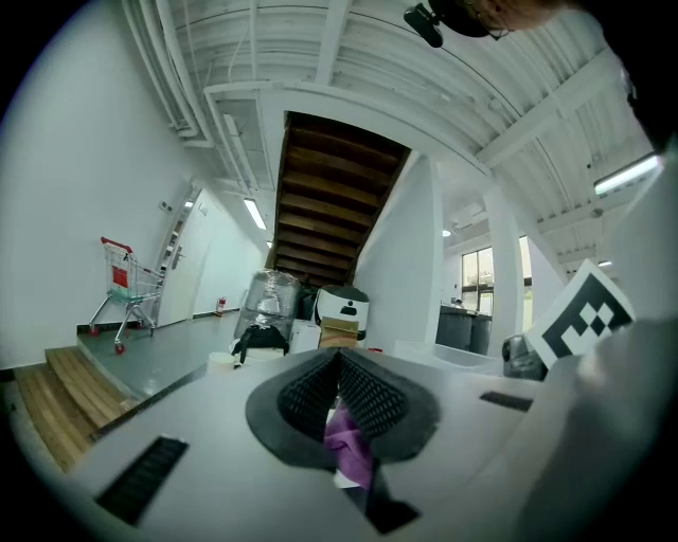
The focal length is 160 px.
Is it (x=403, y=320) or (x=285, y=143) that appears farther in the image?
(x=285, y=143)

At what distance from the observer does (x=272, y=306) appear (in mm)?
1425

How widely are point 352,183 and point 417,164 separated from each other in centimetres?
75.1

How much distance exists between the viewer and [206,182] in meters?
1.839

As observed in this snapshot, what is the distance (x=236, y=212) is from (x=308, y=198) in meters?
2.268

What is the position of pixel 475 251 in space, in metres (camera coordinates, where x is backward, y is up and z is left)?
(-5.787, 0.810, -6.062)

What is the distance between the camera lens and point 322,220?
6.791ft

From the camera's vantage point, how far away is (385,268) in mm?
1723

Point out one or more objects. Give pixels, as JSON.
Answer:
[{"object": "purple towel", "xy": [348, 439]}]

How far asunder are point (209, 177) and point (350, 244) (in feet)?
8.034

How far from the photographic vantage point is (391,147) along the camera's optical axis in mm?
1401

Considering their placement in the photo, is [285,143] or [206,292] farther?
[206,292]

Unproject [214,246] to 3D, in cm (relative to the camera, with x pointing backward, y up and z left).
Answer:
(-254.1, 44.1, 230.9)

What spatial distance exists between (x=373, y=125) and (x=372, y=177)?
552mm

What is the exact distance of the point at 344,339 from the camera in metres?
1.245

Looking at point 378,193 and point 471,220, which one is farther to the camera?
point 471,220

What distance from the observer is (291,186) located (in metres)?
1.727

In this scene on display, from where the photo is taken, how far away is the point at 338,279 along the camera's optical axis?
2695 mm
